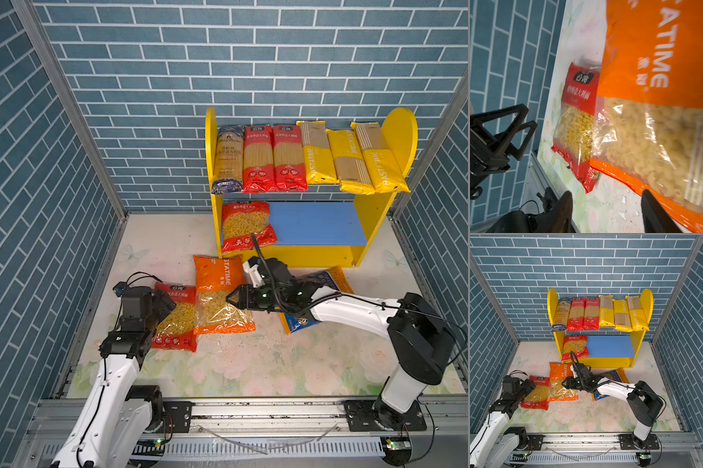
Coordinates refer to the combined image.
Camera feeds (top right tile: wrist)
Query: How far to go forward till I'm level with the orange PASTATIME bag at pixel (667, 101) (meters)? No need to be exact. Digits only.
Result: 0.07
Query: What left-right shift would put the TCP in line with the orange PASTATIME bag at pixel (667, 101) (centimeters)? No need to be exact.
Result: right by 7
